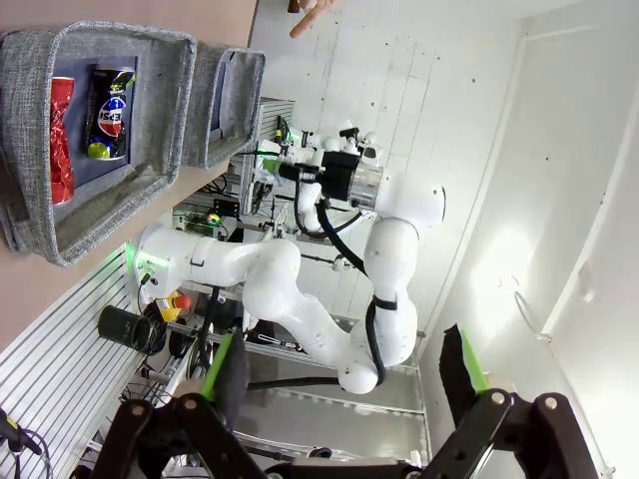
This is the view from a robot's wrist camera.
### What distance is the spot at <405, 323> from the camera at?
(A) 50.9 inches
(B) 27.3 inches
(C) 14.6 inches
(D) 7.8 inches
(B) 27.3 inches

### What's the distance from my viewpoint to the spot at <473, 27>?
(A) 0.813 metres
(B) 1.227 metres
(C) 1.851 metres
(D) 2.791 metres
(D) 2.791 metres

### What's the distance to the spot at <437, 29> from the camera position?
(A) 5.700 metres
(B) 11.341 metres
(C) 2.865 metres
(C) 2.865 metres

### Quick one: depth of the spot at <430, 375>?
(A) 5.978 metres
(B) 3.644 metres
(B) 3.644 metres

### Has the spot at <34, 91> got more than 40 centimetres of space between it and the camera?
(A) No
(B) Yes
(A) No

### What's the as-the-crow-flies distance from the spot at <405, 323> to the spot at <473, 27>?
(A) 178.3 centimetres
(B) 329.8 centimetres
(B) 329.8 centimetres

